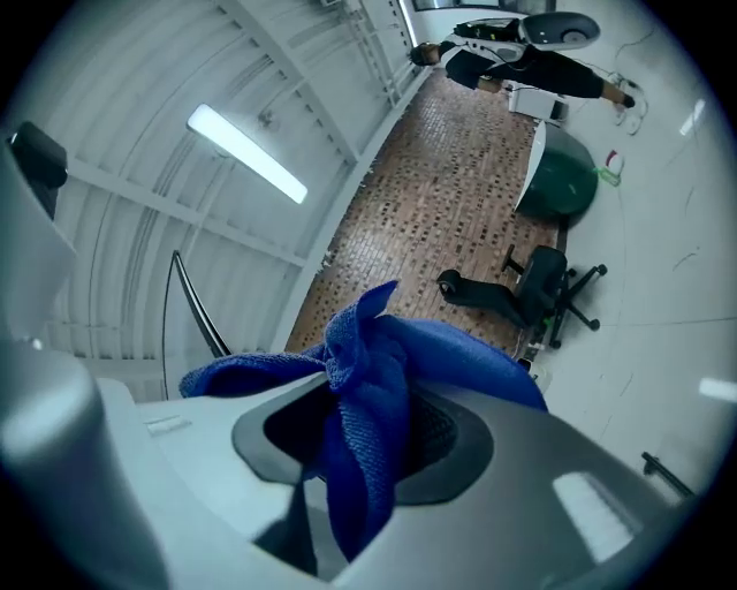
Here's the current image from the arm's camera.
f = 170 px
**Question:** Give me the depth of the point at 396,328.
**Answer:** 0.10 m

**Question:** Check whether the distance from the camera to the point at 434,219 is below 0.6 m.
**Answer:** no

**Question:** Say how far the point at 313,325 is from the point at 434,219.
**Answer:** 1.64 m

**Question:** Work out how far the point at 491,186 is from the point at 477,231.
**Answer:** 0.57 m

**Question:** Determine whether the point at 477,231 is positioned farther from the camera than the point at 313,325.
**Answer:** no

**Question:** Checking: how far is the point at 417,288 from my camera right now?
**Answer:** 1.49 m

